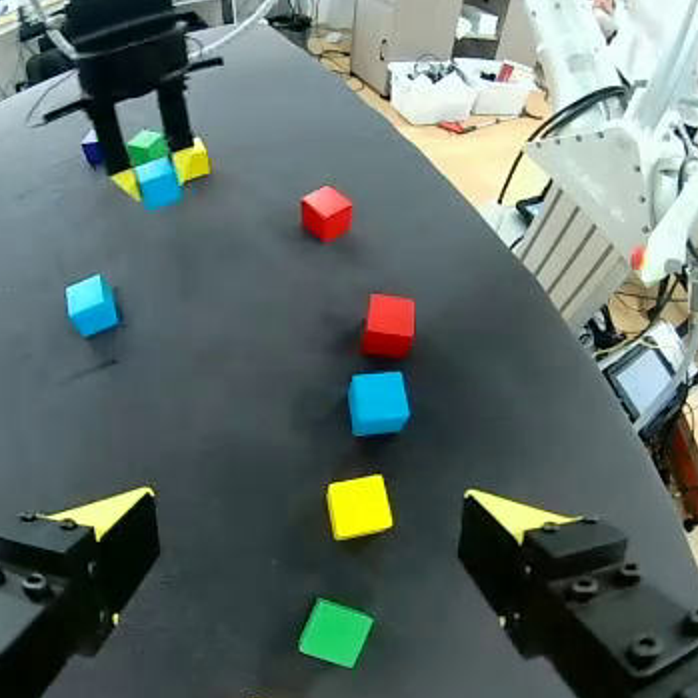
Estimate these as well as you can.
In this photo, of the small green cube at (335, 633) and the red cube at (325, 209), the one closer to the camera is the small green cube.
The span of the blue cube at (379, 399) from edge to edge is 3.4 cm.
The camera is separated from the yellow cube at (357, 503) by 21.4 cm.
